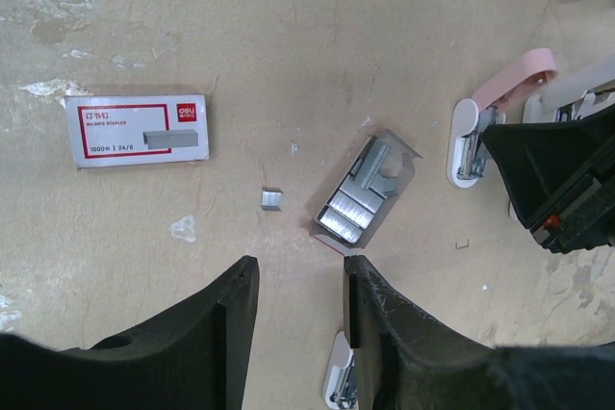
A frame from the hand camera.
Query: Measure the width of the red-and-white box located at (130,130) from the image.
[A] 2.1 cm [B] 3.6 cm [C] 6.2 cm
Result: B
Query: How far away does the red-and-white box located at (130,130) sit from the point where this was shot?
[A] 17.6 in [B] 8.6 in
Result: B
